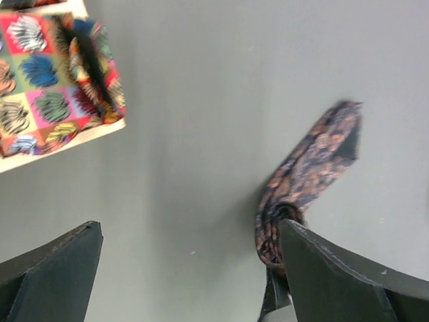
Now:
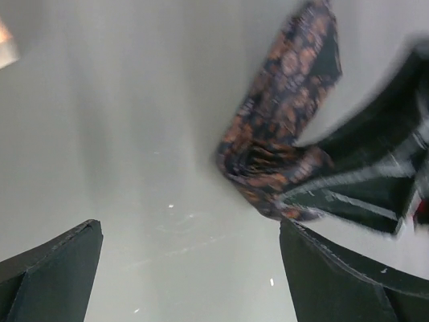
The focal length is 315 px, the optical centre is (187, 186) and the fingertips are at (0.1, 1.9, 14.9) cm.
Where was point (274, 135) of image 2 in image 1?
[300, 191]
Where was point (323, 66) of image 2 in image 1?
[345, 149]
